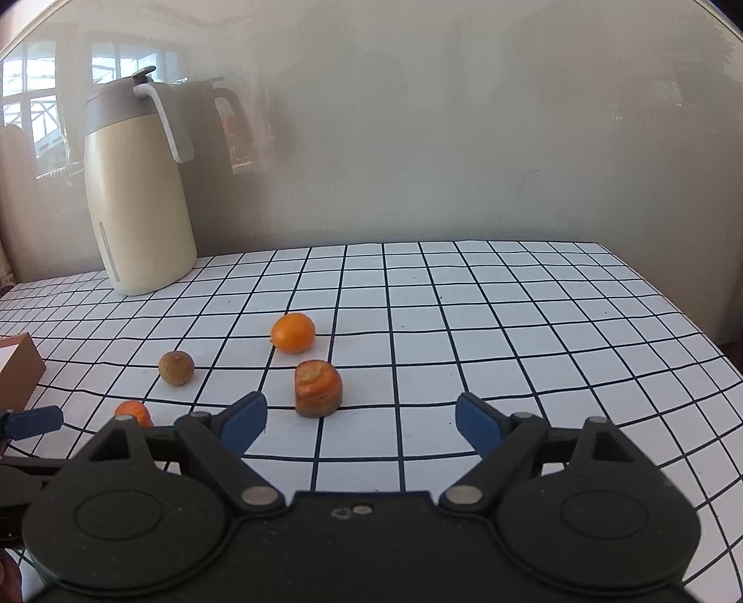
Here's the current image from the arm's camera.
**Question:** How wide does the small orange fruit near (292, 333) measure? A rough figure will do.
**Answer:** Close to 3 cm.

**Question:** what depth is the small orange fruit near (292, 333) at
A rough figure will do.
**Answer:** Approximately 25 cm.

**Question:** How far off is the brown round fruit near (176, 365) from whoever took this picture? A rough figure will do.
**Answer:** Estimated at 23 cm.

